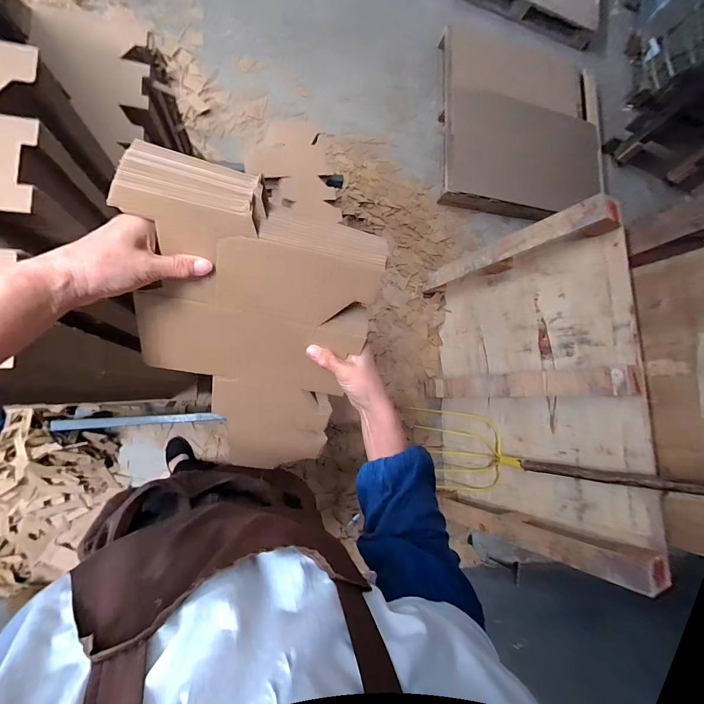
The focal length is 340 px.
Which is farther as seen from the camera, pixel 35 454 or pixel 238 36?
pixel 238 36

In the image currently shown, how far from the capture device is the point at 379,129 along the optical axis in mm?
1750

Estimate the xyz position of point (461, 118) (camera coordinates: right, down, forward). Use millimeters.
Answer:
(542, -1155, 1680)

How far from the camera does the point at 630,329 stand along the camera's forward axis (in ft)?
3.299

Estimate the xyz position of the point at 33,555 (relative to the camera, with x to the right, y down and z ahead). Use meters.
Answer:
(-1.056, 0.674, 1.128)

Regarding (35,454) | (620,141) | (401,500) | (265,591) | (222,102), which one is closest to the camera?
(265,591)

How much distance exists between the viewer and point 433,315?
1636 mm

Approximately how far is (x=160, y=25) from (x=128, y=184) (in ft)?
6.284

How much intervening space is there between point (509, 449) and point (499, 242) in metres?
0.842

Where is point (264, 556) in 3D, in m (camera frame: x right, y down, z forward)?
(-0.075, 0.176, 0.292)

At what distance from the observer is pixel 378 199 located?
1.609m

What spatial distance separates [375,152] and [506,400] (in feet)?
4.527

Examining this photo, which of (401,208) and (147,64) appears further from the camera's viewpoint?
(401,208)

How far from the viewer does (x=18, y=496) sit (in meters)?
1.108

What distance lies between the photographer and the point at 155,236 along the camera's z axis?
0.323 meters

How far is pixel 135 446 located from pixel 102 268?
1293 mm

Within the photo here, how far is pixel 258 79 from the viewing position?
5.279 feet

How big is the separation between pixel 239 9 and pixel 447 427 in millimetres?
2359

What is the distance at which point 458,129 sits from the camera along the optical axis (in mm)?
1671

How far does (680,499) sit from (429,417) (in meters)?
0.893

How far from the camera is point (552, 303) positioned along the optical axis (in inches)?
46.33

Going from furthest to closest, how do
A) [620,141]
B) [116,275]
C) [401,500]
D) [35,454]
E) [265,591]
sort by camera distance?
[620,141], [35,454], [401,500], [116,275], [265,591]

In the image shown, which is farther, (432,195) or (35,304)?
(432,195)
